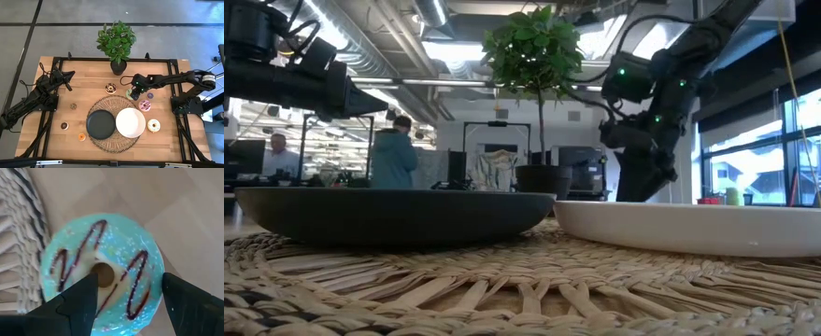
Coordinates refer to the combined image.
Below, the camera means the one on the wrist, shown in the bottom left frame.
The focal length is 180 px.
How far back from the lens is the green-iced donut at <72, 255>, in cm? It's roughly 10 cm from the lens.
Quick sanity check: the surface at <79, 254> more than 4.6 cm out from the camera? yep
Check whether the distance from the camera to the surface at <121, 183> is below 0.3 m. yep
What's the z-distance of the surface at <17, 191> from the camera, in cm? Maybe 14 cm.
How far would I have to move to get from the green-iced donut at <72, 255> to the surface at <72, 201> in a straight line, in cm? ~5 cm
